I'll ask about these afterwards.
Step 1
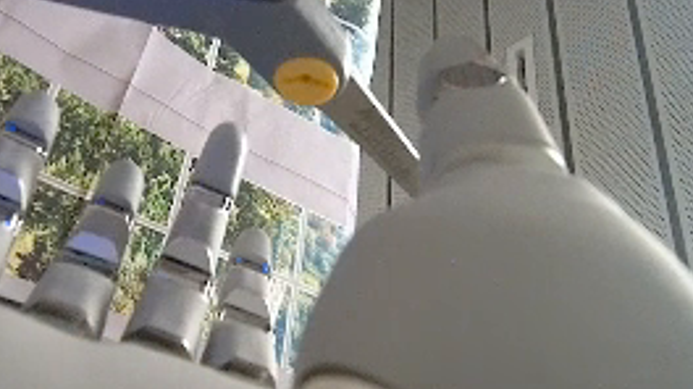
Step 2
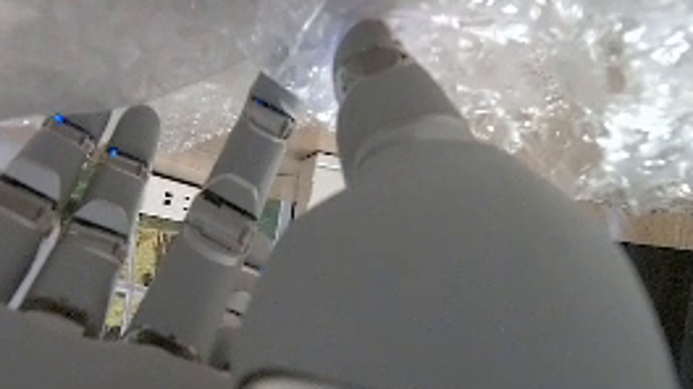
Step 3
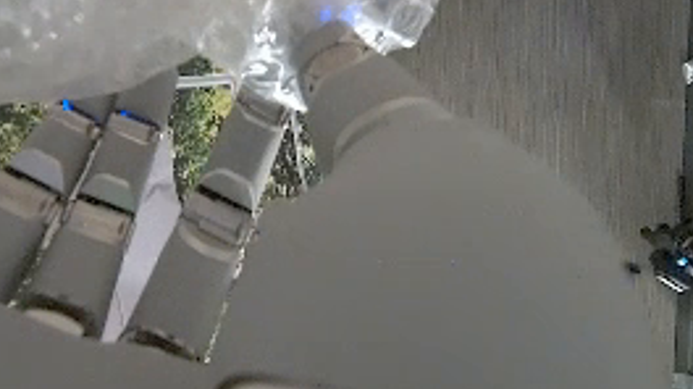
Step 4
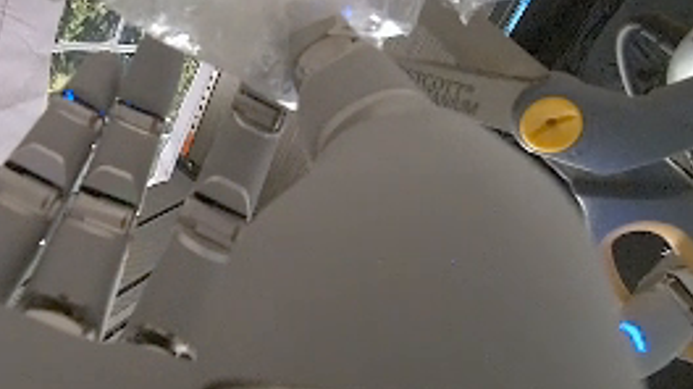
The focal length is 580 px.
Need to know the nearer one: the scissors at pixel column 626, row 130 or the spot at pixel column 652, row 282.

The scissors at pixel column 626, row 130, it seems.

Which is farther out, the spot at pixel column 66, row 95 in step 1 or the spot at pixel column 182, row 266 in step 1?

That would be the spot at pixel column 66, row 95 in step 1.

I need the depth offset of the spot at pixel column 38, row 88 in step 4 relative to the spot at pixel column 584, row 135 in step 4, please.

596 millimeters behind.

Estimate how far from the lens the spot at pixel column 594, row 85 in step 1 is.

Roughly 1644 millimeters from the viewpoint.

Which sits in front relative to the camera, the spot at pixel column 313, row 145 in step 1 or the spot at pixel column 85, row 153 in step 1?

The spot at pixel column 85, row 153 in step 1 is nearer the lens.

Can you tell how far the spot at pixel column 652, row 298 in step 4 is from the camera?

About 214 millimeters from the camera.

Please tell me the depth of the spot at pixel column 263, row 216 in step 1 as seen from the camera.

That's 838 millimeters.

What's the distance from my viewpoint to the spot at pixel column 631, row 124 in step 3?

Around 1710 millimeters.

